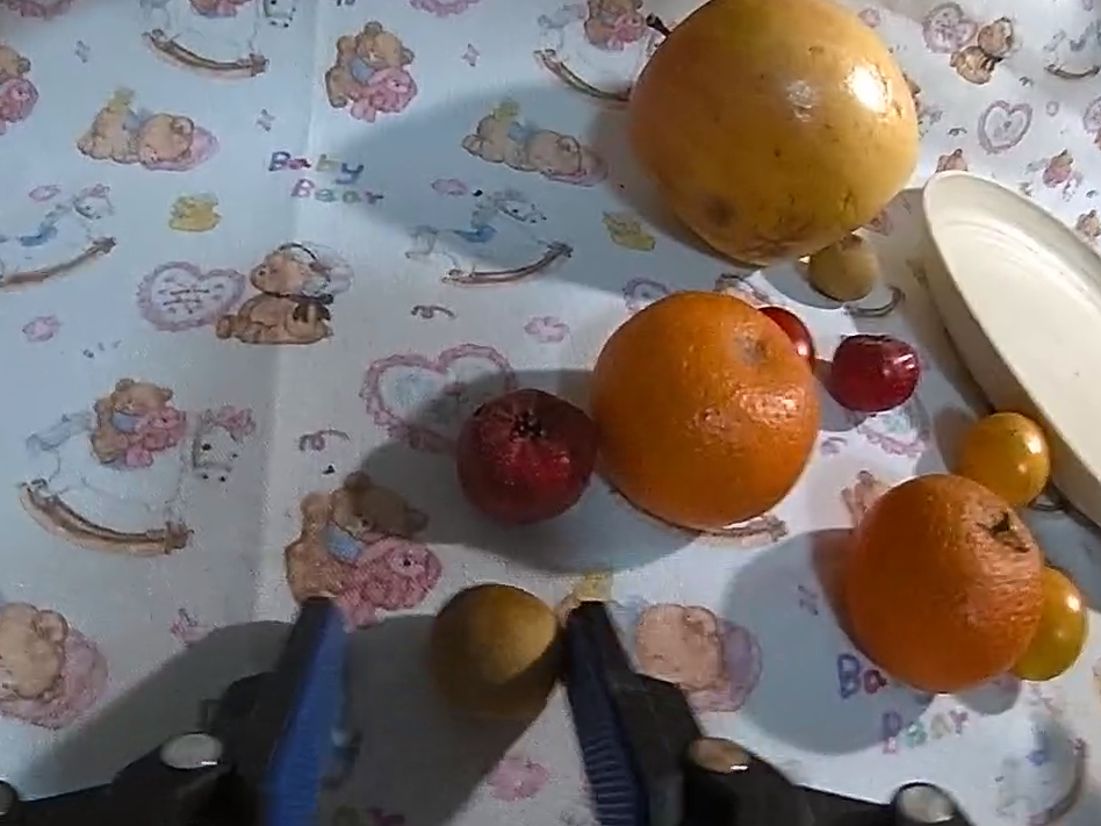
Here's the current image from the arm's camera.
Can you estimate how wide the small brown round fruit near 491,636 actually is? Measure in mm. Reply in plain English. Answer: For the small brown round fruit near 491,636, the width is 21 mm.
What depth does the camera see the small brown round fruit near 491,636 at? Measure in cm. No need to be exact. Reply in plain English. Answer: The estimated depth of the small brown round fruit near 491,636 from the camera is 11 cm.
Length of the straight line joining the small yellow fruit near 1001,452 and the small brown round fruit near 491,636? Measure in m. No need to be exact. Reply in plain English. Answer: The distance separating the small yellow fruit near 1001,452 and the small brown round fruit near 491,636 is roughly 0.16 m.
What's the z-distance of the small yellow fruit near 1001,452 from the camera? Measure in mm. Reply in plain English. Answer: In camera coordinates, the small yellow fruit near 1001,452 has a depth of 154 mm.
